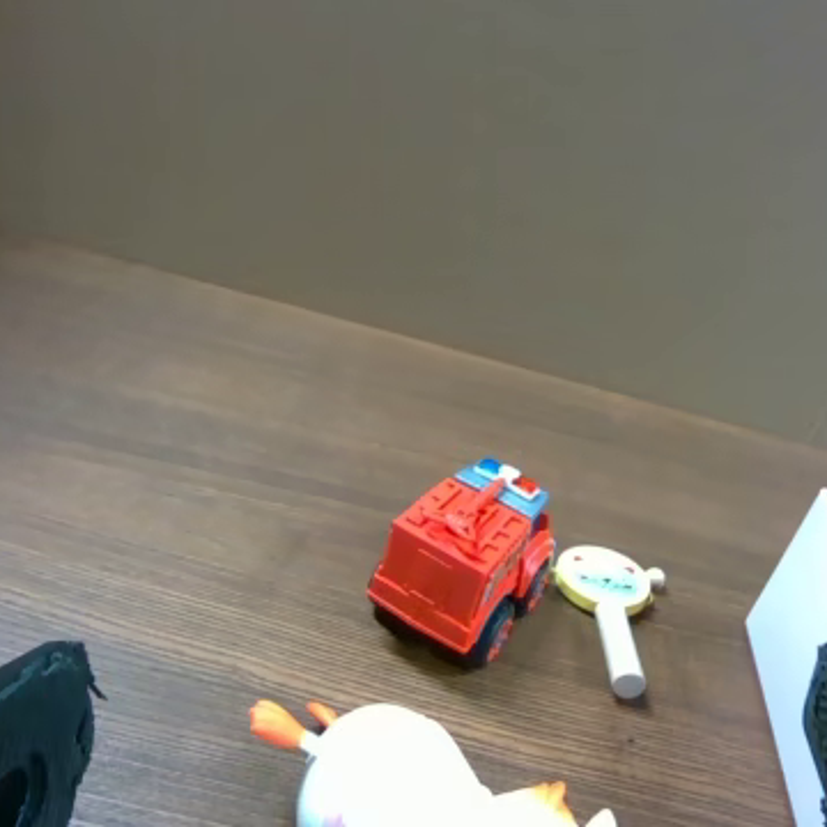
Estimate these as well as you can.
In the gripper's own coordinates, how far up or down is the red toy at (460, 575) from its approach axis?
Down by 116 millimeters.

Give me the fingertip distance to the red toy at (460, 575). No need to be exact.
About 205 millimeters.

